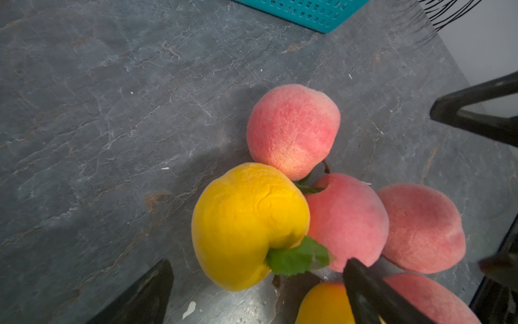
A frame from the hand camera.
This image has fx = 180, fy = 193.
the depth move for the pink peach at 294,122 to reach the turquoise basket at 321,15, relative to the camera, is farther
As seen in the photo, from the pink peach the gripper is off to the left.
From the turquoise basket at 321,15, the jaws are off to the left as seen in the photo.
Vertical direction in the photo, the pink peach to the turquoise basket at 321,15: up.
